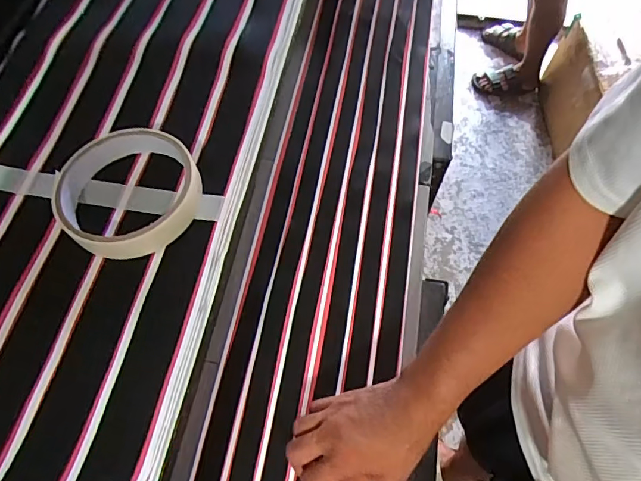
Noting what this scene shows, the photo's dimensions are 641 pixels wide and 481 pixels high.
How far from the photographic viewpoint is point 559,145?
61.94 inches

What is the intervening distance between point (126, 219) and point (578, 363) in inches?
13.55

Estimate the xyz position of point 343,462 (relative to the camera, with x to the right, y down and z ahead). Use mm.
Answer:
(21, 203, 422)

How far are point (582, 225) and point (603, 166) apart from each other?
1.96 inches

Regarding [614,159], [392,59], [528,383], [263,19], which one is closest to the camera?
[614,159]

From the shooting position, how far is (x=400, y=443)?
41.4 cm

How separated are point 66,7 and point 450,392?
51.1 centimetres

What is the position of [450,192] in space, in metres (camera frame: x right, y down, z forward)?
(0.454, -0.168, 1.615)

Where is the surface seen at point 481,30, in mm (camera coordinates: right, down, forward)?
(668, -871, 1913)

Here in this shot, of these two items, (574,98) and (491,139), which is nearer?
(574,98)

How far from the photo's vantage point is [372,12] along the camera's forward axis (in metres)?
0.858

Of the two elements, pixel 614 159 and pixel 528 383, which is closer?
pixel 614 159

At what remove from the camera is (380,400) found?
44.0cm

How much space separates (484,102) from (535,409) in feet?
5.189

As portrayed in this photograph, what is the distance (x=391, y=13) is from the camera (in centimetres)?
86.3

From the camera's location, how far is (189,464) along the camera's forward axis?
505 millimetres

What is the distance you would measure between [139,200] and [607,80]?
153.3 centimetres

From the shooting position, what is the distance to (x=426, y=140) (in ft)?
2.351

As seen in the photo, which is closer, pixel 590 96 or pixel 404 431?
pixel 404 431

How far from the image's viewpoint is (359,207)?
695 mm

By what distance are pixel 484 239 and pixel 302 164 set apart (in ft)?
3.266

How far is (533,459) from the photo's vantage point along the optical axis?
452 mm

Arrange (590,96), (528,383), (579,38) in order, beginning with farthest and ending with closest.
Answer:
(579,38), (590,96), (528,383)
